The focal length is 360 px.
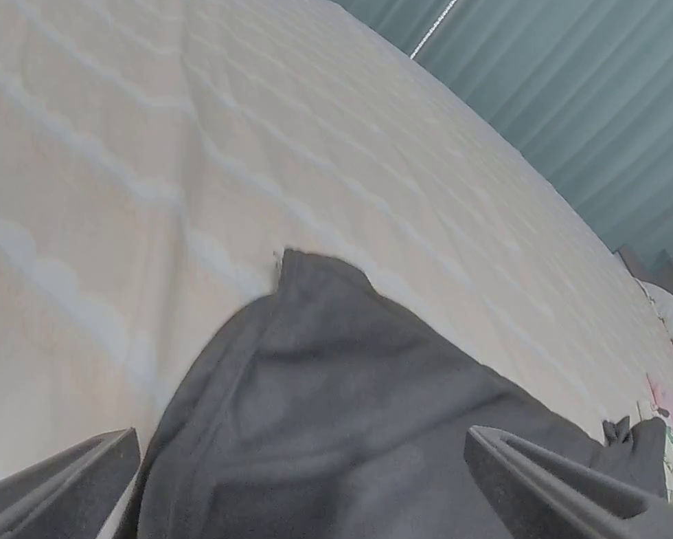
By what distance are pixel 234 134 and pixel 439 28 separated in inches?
52.11

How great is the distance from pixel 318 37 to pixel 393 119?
0.25 meters

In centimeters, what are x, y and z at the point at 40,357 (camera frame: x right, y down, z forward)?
(-11.3, 3.5, 10.7)

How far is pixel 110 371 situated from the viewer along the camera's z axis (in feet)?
0.40

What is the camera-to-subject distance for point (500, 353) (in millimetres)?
293

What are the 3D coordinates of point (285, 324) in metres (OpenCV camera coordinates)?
(-0.024, 0.026, 0.164)

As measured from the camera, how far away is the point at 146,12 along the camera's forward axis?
1.019 ft

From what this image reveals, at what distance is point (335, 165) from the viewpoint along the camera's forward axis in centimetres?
31.3

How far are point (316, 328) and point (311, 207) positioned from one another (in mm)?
112

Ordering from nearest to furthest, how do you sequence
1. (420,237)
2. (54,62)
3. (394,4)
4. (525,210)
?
1. (54,62)
2. (420,237)
3. (525,210)
4. (394,4)

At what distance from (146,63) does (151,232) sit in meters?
0.20

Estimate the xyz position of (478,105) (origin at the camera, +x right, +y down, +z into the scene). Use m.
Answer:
(0.586, -0.653, 1.321)

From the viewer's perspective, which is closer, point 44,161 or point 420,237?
point 44,161

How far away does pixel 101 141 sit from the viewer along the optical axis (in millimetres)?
183

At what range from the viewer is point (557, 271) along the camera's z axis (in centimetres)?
53.4

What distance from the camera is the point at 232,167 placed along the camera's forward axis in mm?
235

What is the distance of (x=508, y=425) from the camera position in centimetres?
23.9

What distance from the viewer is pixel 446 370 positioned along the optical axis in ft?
0.70

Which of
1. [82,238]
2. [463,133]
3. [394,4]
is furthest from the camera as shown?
[394,4]

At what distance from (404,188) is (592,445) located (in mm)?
316

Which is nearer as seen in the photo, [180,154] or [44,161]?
[44,161]

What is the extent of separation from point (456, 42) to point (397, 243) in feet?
4.29

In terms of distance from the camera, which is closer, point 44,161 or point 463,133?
point 44,161
